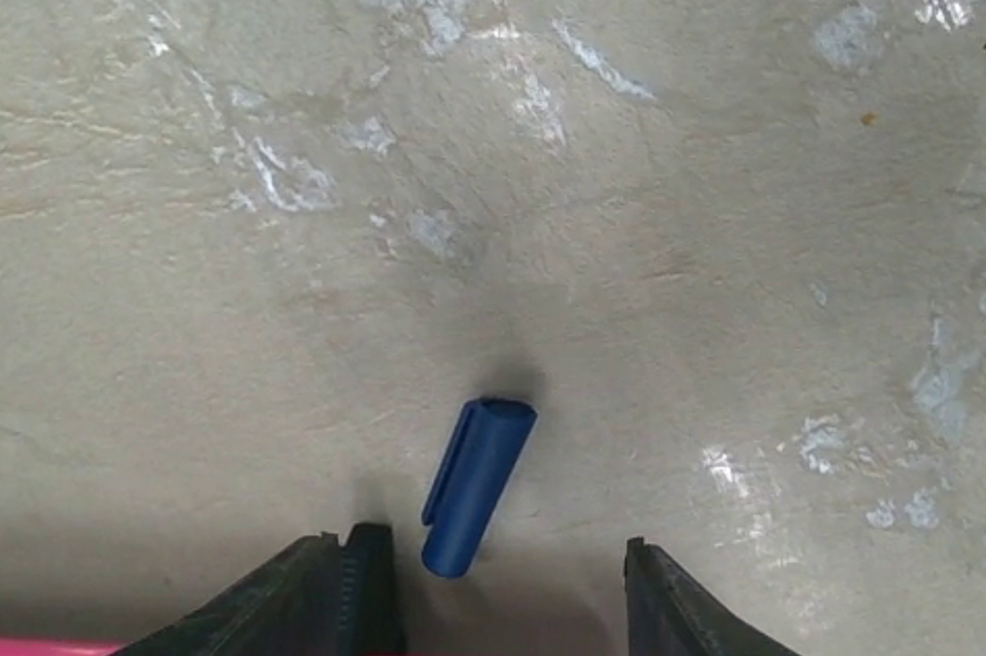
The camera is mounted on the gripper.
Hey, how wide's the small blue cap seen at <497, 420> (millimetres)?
15 millimetres
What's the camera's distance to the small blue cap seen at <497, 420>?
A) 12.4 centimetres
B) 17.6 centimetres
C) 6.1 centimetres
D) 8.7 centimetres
B
